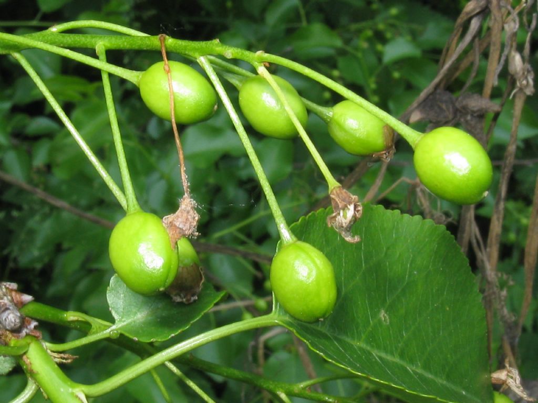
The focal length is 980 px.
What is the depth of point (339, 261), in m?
0.106
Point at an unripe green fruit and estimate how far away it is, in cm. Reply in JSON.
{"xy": [304, 282], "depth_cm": 9.1}
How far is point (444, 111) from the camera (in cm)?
11.5
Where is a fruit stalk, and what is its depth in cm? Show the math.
Pixel: (250, 153)
Edge pixels: (204, 56), (291, 242)
Size in pixels = √((291 − 204)² + (242 − 56)²) = 205 px
Physical size ≈ 2.0 cm
Depth = focal length × physical size / size in pixels = 980 × 2.0 / 205 = 9.6 cm
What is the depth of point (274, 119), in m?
0.100
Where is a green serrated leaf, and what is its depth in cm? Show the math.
Pixel: (155, 311)
Edge pixels: (111, 311), (221, 296)
Size in pixels = √((221 − 111)² + (311 − 296)²) = 111 px
Physical size ≈ 1.2 cm
Depth = focal length × physical size / size in pixels = 980 × 1.2 / 111 = 10.6 cm
